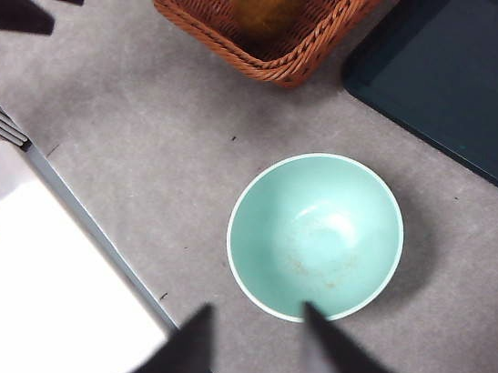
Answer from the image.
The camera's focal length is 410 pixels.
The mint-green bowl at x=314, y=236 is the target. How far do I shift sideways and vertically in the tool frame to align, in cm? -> right 4.7 and down 6.2
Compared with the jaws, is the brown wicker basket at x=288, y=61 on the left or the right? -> right
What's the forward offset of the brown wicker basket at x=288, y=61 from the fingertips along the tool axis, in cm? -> 23.9
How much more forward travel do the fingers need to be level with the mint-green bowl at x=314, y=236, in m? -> 0.198
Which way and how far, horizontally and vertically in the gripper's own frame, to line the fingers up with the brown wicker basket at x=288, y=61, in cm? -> right 2.5 and up 6.9
